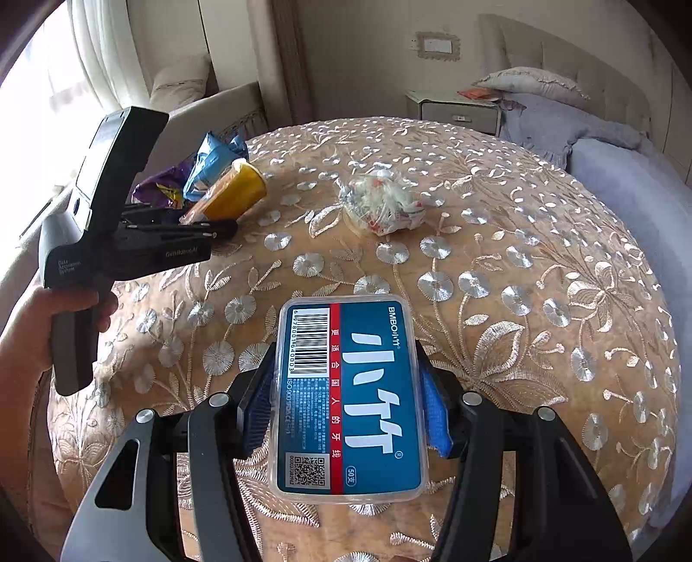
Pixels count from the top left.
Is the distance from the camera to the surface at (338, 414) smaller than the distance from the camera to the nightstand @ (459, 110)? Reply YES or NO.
YES
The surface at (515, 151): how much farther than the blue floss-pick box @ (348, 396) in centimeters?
24.4
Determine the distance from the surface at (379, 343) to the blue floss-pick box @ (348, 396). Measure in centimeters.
2.3
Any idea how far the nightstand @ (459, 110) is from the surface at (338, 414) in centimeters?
148.9
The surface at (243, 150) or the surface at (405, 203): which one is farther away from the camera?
surface at (243, 150)
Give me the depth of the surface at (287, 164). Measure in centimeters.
33.8
